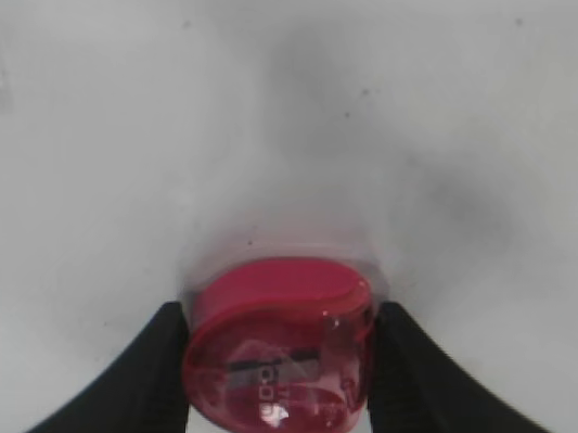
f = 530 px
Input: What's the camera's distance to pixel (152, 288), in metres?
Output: Around 0.121 m.
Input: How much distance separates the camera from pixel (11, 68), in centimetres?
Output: Around 10.2 cm.
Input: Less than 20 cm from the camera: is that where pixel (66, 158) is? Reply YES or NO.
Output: YES.
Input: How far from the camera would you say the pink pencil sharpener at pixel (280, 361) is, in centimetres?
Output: Around 10.9 cm.
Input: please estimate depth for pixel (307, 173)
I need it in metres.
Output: Around 0.110 m.
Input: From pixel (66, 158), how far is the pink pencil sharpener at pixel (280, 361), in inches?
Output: Around 2.4 in.
